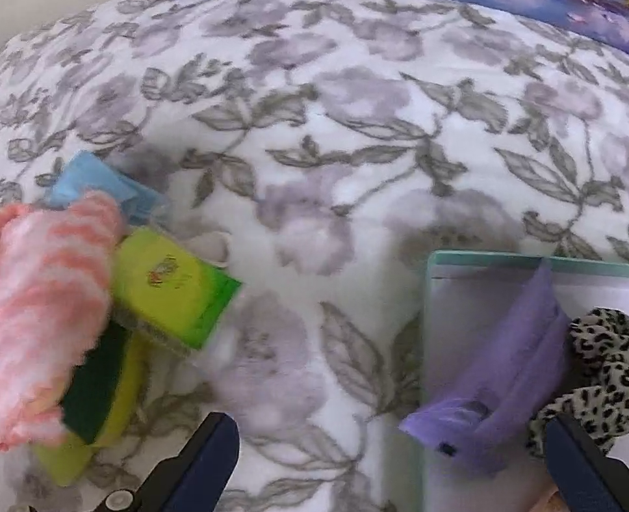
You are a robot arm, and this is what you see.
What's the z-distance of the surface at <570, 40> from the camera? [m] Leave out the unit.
0.28

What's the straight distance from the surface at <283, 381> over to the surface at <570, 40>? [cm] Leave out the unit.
37

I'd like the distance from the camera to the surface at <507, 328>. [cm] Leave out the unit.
14

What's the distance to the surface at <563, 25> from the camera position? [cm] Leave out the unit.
28

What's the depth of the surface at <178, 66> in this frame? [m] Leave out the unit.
0.29

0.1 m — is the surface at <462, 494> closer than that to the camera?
Nope

